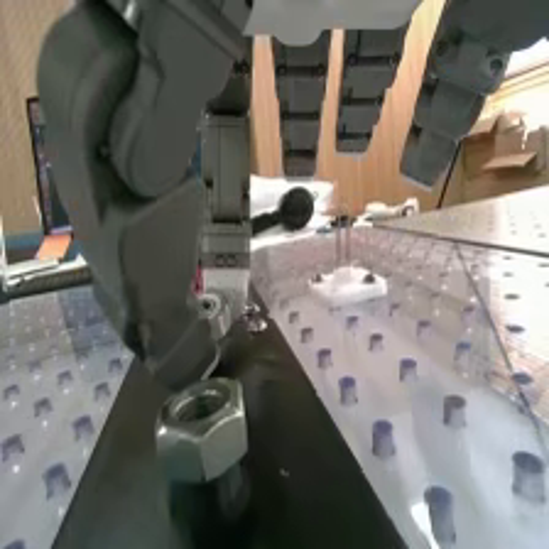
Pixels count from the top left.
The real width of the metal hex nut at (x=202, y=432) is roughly 2 cm.
